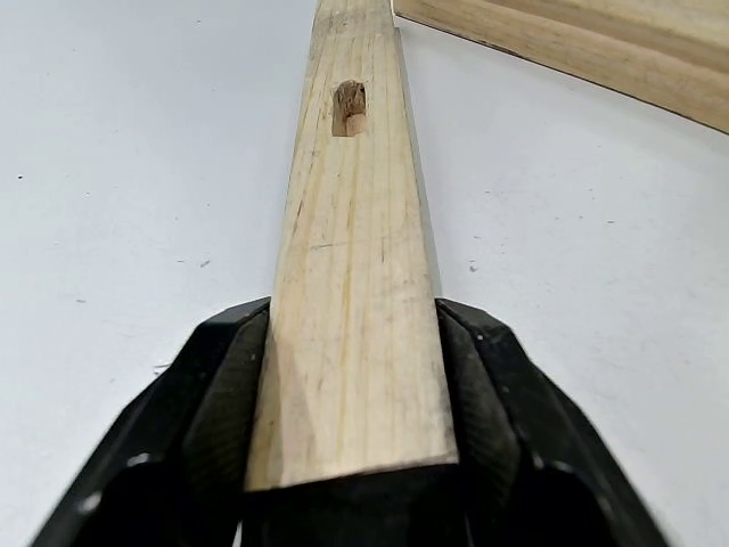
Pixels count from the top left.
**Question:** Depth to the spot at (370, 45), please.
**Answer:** Close to 0.141m.

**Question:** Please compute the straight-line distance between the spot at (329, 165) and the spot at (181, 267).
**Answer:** The distance is about 0.057m.

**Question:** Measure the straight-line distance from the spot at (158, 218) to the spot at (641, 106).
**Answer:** About 0.188m, straight-line.

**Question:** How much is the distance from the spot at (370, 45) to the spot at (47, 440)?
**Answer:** I'd say 0.169m.

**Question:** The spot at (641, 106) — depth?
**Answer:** 0.135m.

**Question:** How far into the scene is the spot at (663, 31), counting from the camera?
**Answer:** About 0.118m.

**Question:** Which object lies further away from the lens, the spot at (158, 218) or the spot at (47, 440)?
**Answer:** The spot at (158, 218) lies farther out.

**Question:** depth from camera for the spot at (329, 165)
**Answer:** 0.105m, roughly.

